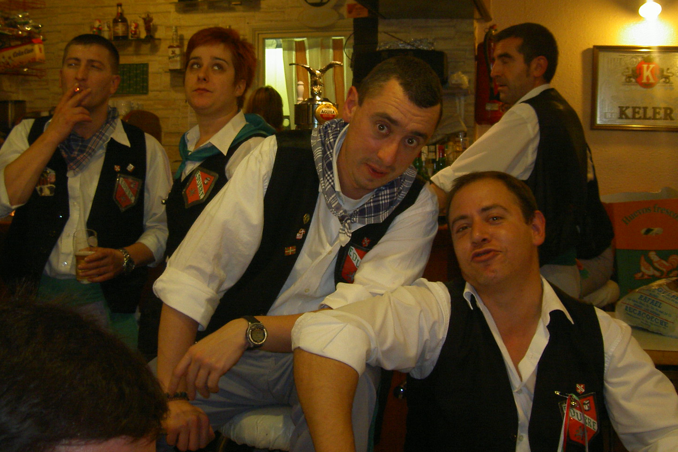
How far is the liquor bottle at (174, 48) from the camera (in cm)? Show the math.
Edges: (173, 26), (175, 69)
True size ≈ 28.2 cm
Apparent size = √((175 - 173)² + (69 - 26)²) = 43 px
Focal length ≈ 840 px
Distance from the camera = focal length · true size / apparent size = 840 · 28.2 / 43 = 550.9 cm
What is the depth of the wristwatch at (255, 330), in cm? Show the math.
Edges: (252, 315), (255, 349)
True size ≈ 6.2 cm
Apparent size = √((255 - 252)² + (349 - 315)²) = 34 px
Distance from the camera = focal length · true size / apparent size = 840 · 6.2 / 34 = 153.2 cm
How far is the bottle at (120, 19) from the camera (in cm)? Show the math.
Edges: (120, 2), (121, 39)
True size ≈ 22.7 cm
Apparent size = √((121 - 120)² + (39 - 2)²) = 37 px
Distance from the camera = focal length · true size / apparent size = 840 · 22.7 / 37 = 515.4 cm
